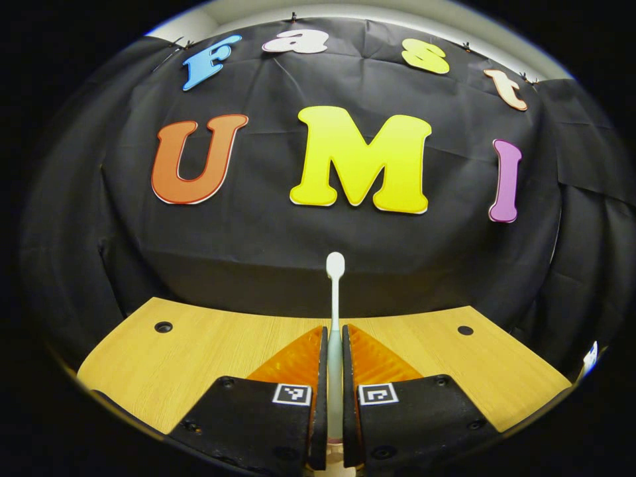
[INFO] distance camera to the desk at 207,350: 32.3 cm
[INFO] larger camera distance the point at 476,381 or the point at 180,282: The point at 180,282
[INFO] the point at 180,282–the desk at 207,350 distance: 23.9 cm
[INFO] the point at 368,188 z-depth: 46.5 cm
